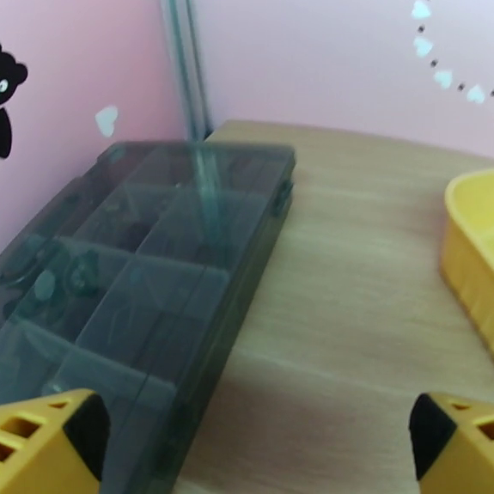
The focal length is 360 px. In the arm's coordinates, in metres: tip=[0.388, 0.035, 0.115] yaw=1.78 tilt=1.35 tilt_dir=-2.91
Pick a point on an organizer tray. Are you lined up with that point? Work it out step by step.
Organizer tray: pixel (125, 282)
Going straight down, the gripper lands at: (277, 484)
Error right in the image ≈ -0.084 m
Error up in the image ≈ 0.103 m
Image right, in the arm's axes = (cos(yaw), sin(yaw)) = (cos(1.78), sin(1.78)) = (-0.208, 0.978)
Image up, in the arm's axes = (-sin(yaw), cos(yaw)) = (-0.978, -0.208)
Move = error right × image right + error up × image up = -0.084 × (-0.208, 0.978) + 0.103 × (-0.978, -0.208) = (-0.083, -0.104) m
Target = tip + move = (0.388, 0.035) + (-0.083, -0.104) = (0.305, -0.069) m
Distance to move = √((-0.083)² + (-0.104)²) = 0.133 m
Lined up (within 0.02 m)? 0.133 ≥ 0.02, so no
